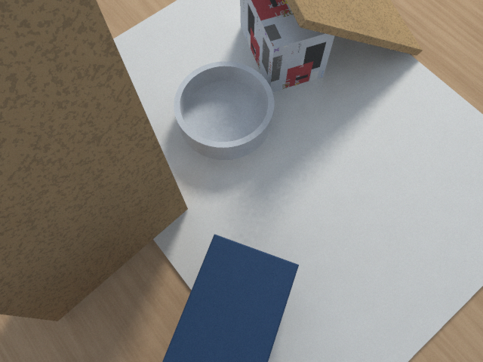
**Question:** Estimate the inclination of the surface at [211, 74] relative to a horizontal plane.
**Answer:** 90°.

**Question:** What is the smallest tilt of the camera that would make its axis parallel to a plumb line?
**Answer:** 22°.

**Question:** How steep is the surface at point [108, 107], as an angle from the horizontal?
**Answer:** 90°.

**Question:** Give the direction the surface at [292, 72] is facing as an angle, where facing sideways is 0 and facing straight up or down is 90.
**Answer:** 0°.

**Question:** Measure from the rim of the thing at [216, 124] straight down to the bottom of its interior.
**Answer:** 2cm.

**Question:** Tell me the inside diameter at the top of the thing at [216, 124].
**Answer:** 7cm.

